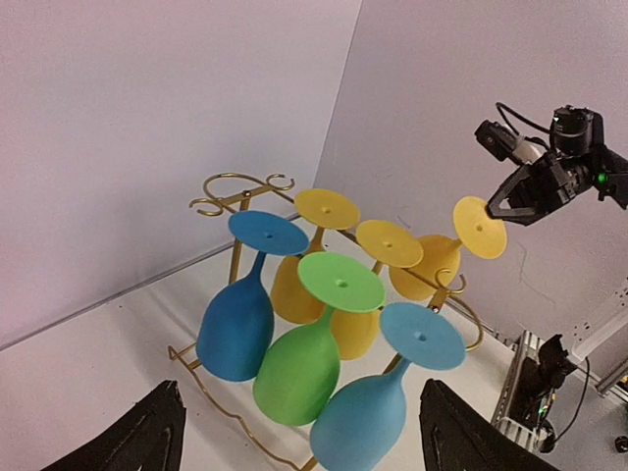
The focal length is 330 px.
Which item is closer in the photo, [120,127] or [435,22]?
[120,127]

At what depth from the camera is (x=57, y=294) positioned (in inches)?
19.34

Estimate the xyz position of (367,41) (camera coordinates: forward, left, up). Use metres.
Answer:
(0.753, -0.160, 0.481)

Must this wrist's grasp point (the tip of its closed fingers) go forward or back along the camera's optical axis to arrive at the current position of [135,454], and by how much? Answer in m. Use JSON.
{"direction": "back", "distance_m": 0.033}

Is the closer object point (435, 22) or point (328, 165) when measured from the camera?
point (435, 22)

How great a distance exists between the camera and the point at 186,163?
1.986 ft

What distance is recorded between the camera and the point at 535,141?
1.140 feet

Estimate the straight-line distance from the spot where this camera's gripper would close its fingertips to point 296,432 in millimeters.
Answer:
456

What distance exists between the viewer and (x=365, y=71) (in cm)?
78.7

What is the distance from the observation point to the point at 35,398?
0.368 m

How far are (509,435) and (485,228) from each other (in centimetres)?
47.9

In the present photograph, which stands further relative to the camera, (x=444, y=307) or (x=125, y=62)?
(x=444, y=307)

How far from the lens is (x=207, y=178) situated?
26.25 inches

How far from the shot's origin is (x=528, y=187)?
337mm

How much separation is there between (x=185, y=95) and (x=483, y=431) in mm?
593

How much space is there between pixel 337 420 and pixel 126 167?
0.492 m

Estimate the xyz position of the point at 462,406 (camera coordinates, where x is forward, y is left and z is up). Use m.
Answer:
(0.073, -0.042, -0.047)

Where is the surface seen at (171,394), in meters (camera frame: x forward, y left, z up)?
(0.084, 0.039, -0.048)

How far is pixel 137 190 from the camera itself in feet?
1.791

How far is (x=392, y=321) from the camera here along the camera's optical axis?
0.242 m

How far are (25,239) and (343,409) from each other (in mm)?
516

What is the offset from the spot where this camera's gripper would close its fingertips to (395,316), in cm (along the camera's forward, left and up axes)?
(15.5, -7.1, -1.5)

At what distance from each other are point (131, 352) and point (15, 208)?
1.019 feet

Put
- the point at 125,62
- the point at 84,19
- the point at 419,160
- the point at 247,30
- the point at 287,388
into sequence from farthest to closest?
the point at 419,160 → the point at 247,30 → the point at 125,62 → the point at 84,19 → the point at 287,388

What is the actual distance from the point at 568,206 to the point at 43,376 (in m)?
1.081

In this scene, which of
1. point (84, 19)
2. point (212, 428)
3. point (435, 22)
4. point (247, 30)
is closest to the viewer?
point (84, 19)

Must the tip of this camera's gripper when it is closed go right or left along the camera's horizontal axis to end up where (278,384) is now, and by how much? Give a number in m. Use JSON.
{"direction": "left", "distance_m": 0.025}
